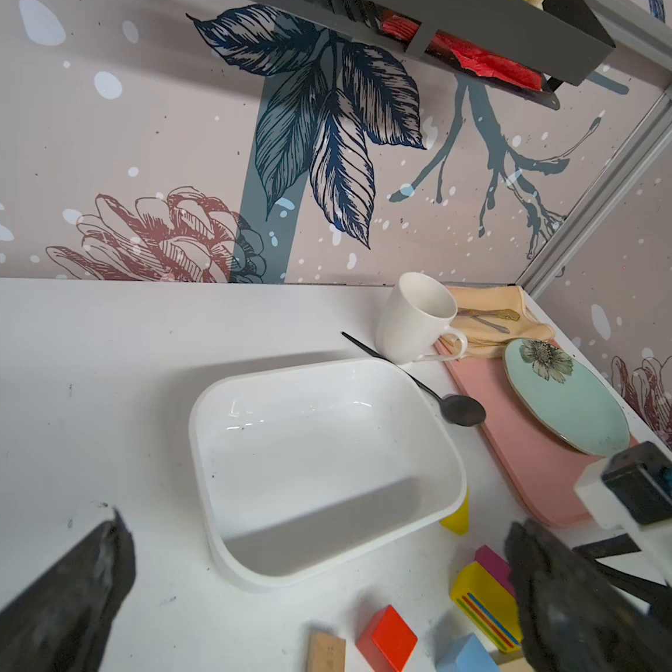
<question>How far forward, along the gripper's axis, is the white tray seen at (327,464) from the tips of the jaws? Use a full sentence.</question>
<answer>The gripper's remaining advance to be level with the white tray seen at (327,464) is 0.233 metres.</answer>
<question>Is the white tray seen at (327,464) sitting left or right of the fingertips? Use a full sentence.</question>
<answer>Measured against the claw, the white tray seen at (327,464) lies right.</answer>
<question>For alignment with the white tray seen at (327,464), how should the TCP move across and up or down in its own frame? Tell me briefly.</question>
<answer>Move the gripper 0.013 metres right and 0.223 metres down.</answer>
